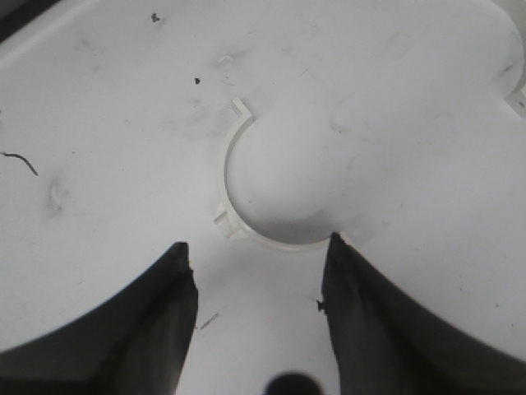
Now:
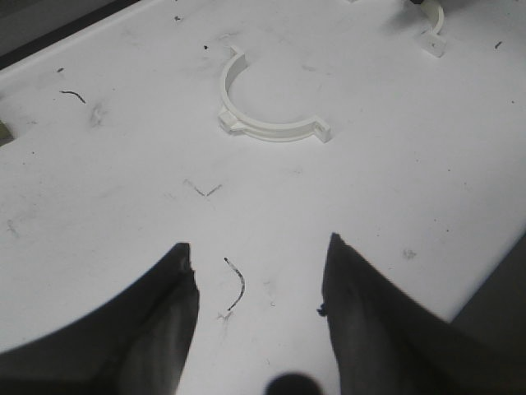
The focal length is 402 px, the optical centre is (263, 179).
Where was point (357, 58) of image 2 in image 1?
[407, 112]
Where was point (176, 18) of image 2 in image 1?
[153, 17]
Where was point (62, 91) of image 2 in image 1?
[4, 153]
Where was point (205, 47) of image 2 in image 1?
[197, 80]
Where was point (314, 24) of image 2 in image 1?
[354, 41]
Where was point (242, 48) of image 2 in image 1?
[249, 85]
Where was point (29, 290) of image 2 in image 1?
out of view
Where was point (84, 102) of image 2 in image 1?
[35, 174]
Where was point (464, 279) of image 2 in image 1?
out of view
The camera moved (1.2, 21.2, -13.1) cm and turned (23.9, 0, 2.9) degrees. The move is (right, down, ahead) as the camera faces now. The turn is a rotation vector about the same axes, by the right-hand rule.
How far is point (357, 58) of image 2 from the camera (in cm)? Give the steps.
Same point in image 1: (407, 112)
Lens distortion: small
With the camera's turn undone = (407, 112) rotated by (-23.9, 0, -2.9) degrees = (410, 275)
Parallax in y = 275 − 58 = 217 px
Pixels from centre = 275 − 179 = 96 px
Depth = (focal length × move down − pixels from centre × move ahead) / parallax = (402 × 21.2 − 96 × (-13.1)) / 217 = (8522.4 − (-1257.6)) / 217 = 9780 / 217 = 45.1 cm
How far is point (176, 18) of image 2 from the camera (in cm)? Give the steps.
Same point in image 1: (153, 17)
Lens distortion: small
With the camera's turn undone = (153, 17) rotated by (-23.9, 0, -2.9) degrees = (157, 198)
Parallax in y = 198 − 18 = 180 px
Pixels from centre = 198 − 179 = 19 px
Depth = (focal length × move down − pixels from centre × move ahead) / parallax = (402 × 21.2 − 19 × (-13.1)) / 180 = (8522.4 − (-248.9)) / 180 = 8771.3 / 180 = 48.7 cm
